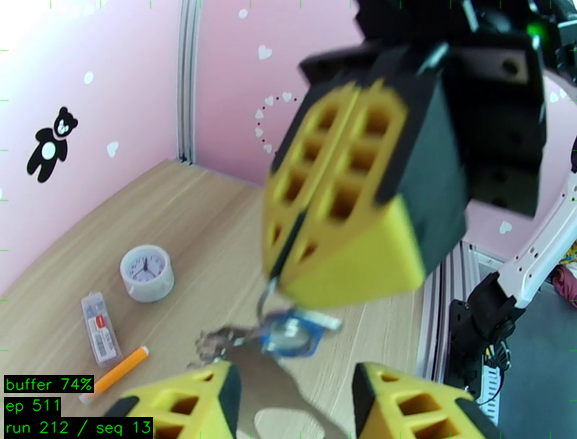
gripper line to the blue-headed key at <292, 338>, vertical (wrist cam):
Up: 15 millimetres.
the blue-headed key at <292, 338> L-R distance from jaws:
Left: 3 millimetres.
